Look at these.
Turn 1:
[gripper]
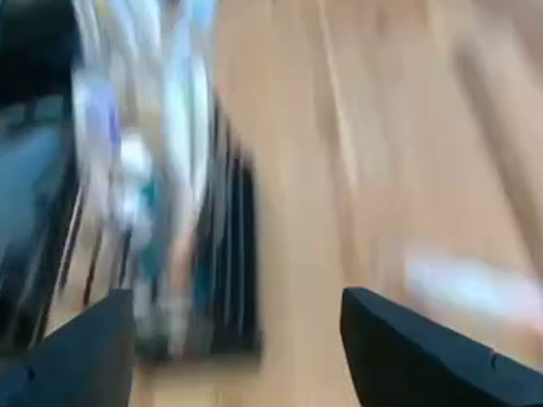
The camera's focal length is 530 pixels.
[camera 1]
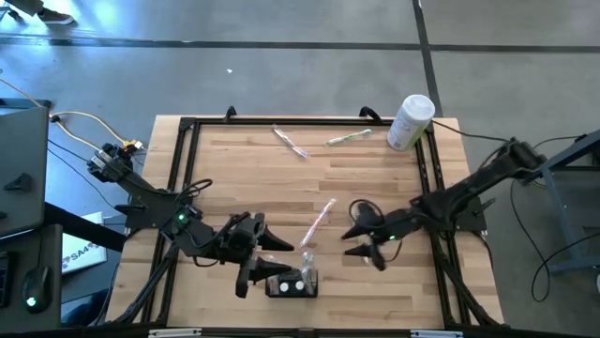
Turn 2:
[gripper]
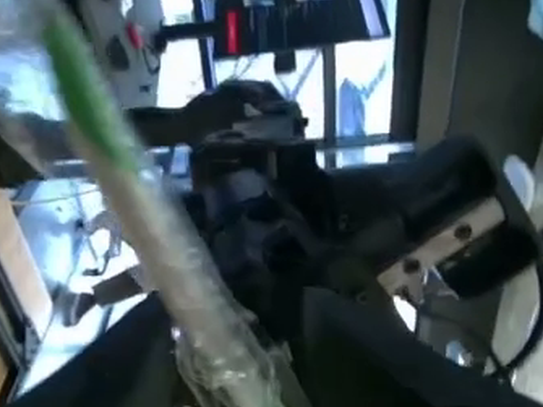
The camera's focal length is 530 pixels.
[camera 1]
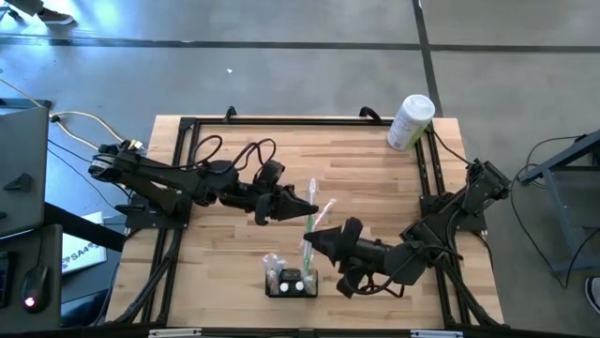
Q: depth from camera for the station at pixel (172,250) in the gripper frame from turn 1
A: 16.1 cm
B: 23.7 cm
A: B
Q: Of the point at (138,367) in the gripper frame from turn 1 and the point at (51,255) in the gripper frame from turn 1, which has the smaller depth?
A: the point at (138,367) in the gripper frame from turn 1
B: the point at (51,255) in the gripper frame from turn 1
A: A
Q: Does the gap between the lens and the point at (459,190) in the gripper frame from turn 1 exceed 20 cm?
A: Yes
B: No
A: A
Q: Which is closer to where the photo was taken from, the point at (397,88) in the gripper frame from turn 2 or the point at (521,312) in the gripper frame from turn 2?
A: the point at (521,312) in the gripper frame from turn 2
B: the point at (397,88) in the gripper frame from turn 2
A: B
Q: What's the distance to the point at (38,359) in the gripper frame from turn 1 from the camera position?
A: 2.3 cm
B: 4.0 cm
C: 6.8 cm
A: C
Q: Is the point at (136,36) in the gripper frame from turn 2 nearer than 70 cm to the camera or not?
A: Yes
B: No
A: B
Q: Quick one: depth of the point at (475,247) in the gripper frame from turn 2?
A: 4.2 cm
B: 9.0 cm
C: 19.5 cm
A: C
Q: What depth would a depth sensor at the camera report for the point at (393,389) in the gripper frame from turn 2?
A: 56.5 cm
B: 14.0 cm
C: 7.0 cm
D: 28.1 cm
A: C
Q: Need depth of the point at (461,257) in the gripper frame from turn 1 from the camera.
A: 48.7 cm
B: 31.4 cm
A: B
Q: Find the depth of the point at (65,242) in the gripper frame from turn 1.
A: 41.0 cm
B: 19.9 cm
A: A
